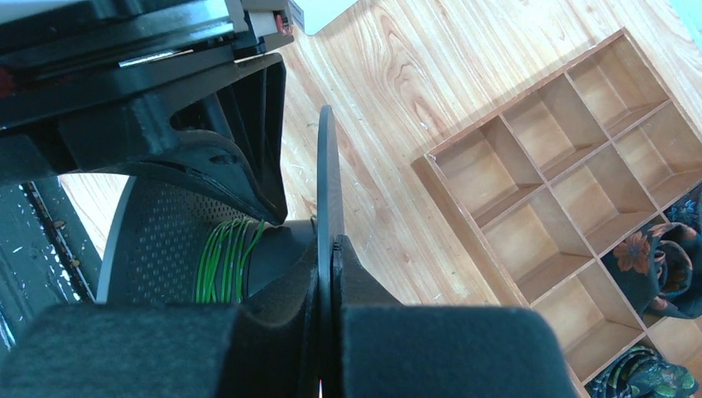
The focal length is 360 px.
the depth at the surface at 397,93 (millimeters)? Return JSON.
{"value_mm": 389}
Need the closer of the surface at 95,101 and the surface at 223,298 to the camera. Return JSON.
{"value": "surface at 95,101"}
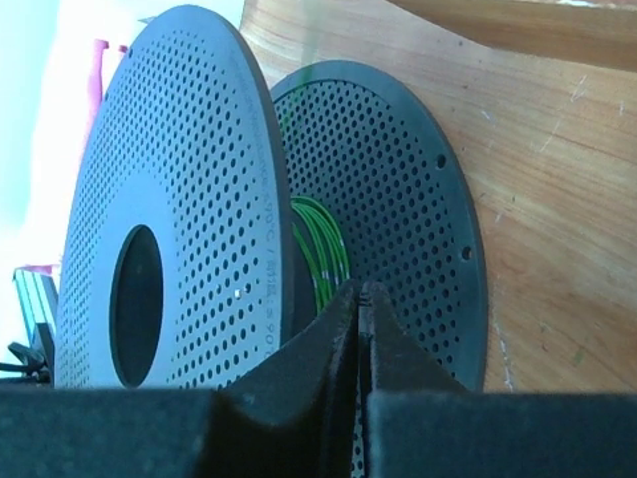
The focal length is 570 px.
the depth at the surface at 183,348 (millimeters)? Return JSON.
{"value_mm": 159}
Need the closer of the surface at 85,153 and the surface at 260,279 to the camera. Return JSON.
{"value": "surface at 260,279"}
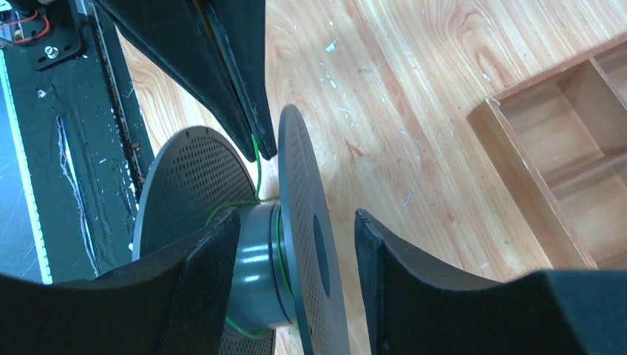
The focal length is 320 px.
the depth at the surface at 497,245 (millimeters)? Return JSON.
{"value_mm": 290}
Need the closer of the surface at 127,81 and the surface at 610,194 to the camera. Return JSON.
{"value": "surface at 610,194"}
